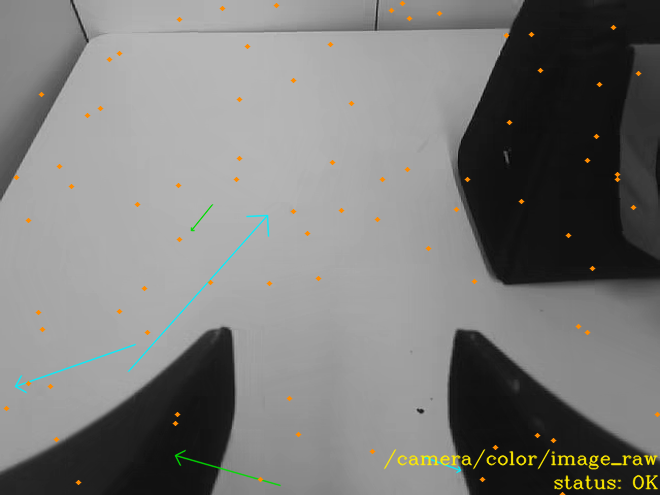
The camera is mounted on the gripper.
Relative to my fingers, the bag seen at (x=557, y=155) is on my right.
